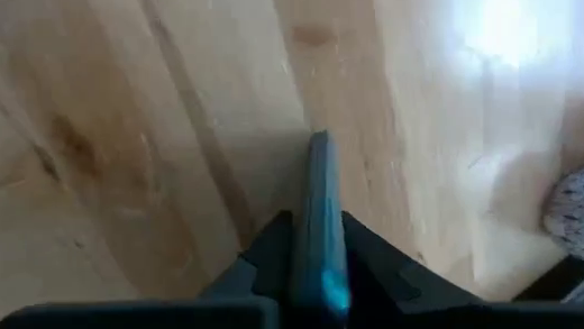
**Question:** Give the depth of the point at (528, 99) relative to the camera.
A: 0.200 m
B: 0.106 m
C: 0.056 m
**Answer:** A

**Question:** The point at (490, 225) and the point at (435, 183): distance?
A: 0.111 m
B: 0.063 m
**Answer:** B

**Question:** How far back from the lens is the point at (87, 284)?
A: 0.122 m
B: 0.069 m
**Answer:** A

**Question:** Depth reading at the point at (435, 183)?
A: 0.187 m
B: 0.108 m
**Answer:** A

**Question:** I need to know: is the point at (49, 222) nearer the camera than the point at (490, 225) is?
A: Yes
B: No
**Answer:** A

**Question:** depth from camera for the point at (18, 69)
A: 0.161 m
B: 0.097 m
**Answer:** B

